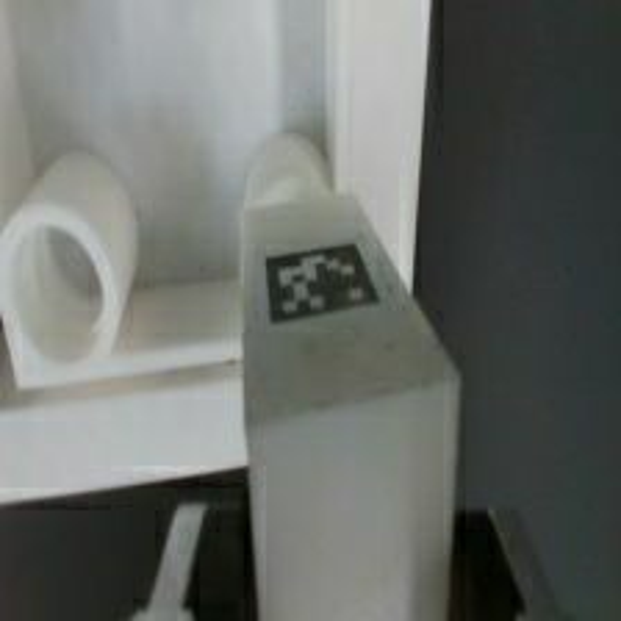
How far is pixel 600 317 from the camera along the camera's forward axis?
7.30 inches

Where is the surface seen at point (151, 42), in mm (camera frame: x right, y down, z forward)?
(-50, -45, 135)

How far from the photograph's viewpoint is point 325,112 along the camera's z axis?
0.146 metres

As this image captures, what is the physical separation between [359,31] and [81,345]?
9.9cm

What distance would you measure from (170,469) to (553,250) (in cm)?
15.1

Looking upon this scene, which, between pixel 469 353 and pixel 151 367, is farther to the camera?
pixel 469 353

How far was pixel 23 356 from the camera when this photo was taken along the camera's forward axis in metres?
0.130

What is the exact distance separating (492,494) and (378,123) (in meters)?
0.133

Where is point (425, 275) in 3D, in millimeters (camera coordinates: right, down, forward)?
(43, -7, 170)

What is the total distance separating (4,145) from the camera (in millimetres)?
129

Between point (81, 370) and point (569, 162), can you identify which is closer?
point (81, 370)

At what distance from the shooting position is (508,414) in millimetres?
194

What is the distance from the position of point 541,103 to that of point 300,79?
0.283ft

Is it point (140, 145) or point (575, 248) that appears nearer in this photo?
point (140, 145)

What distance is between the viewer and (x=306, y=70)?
0.465 ft

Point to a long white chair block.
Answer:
[347, 417]

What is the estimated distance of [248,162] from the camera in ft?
0.486

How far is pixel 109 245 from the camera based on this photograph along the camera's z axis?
0.129m
